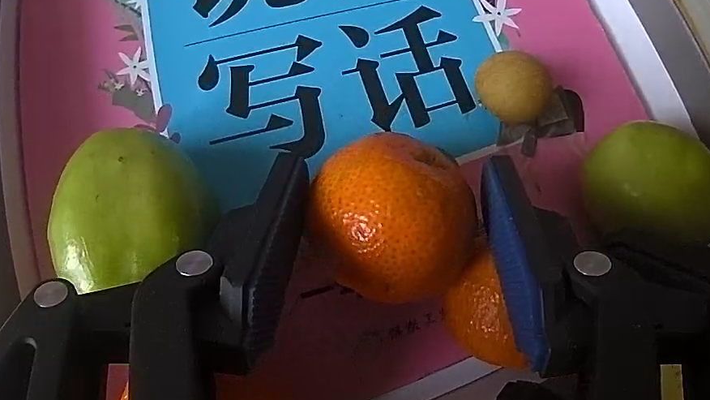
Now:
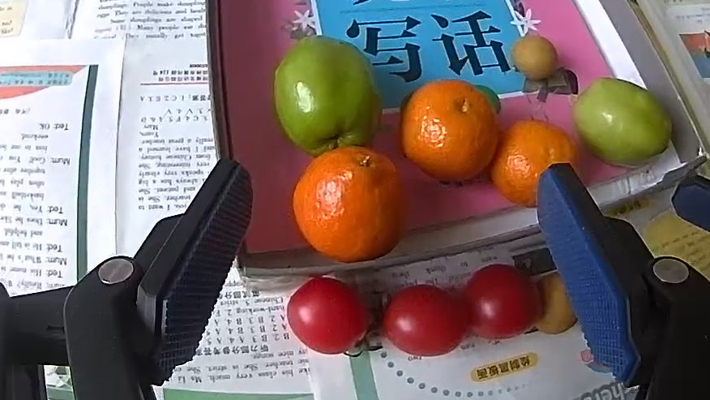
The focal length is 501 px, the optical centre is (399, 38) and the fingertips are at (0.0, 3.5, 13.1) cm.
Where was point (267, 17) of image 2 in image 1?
[79, 70]
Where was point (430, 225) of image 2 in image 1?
out of view
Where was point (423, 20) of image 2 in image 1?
[325, 39]
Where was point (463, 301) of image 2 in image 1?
out of view
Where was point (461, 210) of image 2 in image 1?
[397, 381]
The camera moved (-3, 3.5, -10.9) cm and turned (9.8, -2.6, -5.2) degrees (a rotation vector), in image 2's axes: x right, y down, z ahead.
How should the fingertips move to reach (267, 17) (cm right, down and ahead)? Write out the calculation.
Same point in image 1: (79, 70)
Lens distortion: too large to triangulate
Depth ~ 24.6 cm
Right of the camera ~ -6.7 cm
Down from the camera ~ -1.1 cm
Offset = (right, down, depth) - fingertips = (-6.7, -1.1, 24.6) - (0.0, 3.5, 13.1) = (-6.7, -4.6, 11.5) cm
Between the fingers? no
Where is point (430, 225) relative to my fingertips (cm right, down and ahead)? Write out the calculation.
Same point in image 1: out of view, so can't triangulate
Depth ~ 20.1 cm
Right of the camera ~ 1.3 cm
Down from the camera ~ 7.9 cm
Offset = (right, down, depth) - fingertips = (1.3, 7.9, 20.1) - (0.0, 3.5, 13.1) = (1.3, 4.4, 7.0) cm
Between the fingers? no
